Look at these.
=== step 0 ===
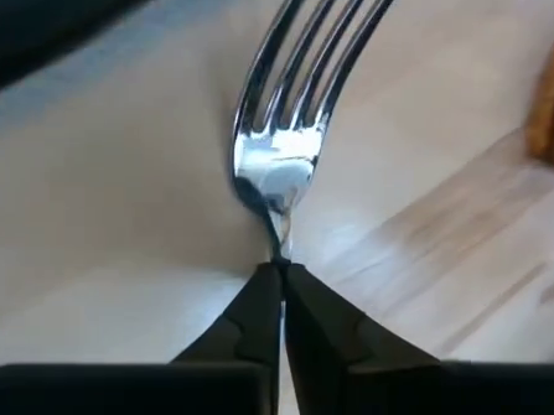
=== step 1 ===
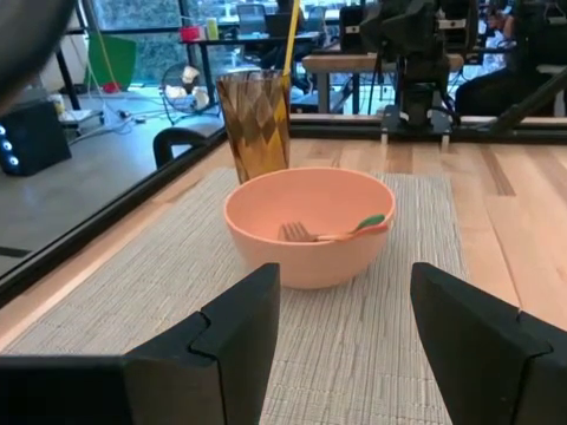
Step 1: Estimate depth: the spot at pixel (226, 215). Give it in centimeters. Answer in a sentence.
Its depth is about 32.2 cm.
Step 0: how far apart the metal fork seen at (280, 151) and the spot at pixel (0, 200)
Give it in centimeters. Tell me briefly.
Roughly 6.4 cm in a straight line.
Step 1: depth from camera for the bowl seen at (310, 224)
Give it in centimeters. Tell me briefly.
Depth: 39.6 cm.
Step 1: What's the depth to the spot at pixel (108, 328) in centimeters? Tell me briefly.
Approximately 32.3 cm.
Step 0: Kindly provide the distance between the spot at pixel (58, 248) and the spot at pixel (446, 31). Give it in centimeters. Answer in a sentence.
That's roughly 11.9 cm.
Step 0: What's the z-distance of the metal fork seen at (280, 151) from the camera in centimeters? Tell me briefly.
Depth: 10.5 cm.
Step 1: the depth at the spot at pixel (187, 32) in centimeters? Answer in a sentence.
The spot at pixel (187, 32) sits about 420.7 cm away.
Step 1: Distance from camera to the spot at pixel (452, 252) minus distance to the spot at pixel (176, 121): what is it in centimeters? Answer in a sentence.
Depth difference is -386.2 cm.
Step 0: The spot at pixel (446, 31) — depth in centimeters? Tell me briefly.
Estimated at 12.0 cm.
